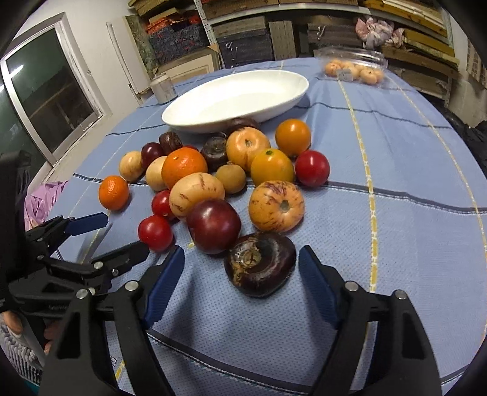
The width across the dark red plum works out to 3.7 cm.
The dark purple shrivelled fruit and the white oval dish differ in depth, and the closer of them is the dark purple shrivelled fruit.
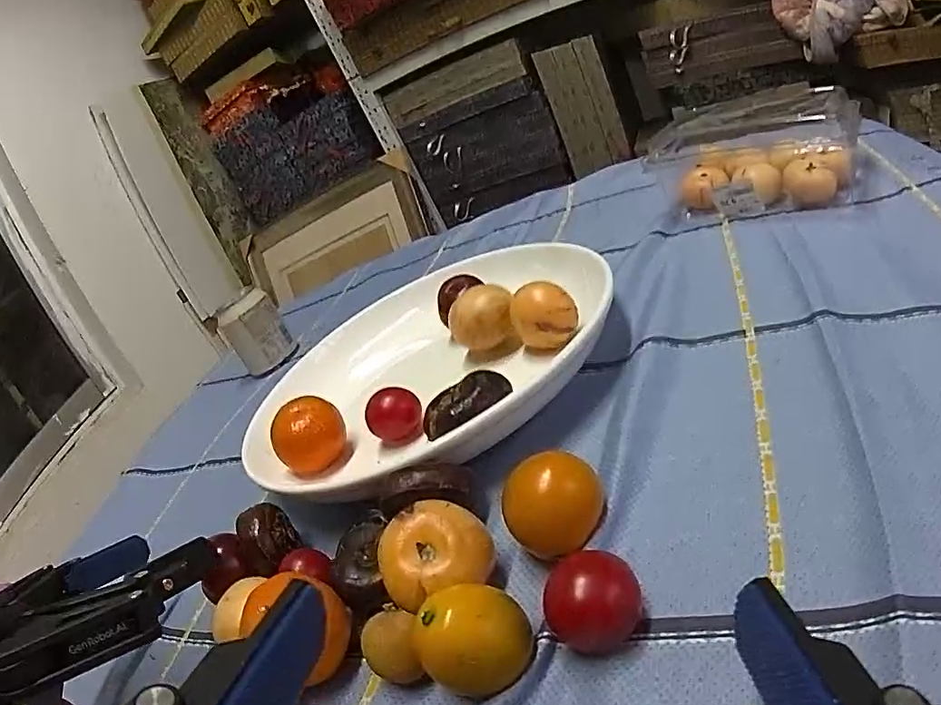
The width across the red tomato works out to 3.1 cm.
